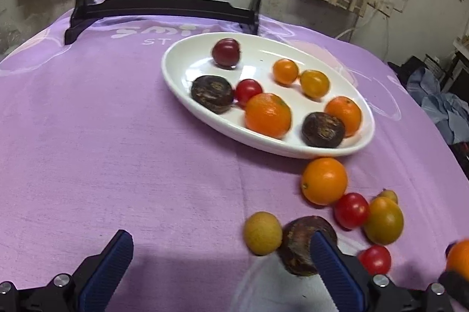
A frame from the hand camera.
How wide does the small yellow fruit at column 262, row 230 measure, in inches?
Around 1.0 in, I'd say.
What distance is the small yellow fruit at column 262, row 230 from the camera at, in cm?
It's about 13.7 cm away.
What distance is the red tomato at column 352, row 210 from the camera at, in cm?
Close to 15.5 cm.
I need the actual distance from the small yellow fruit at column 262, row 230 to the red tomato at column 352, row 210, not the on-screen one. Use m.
The distance is about 0.077 m.
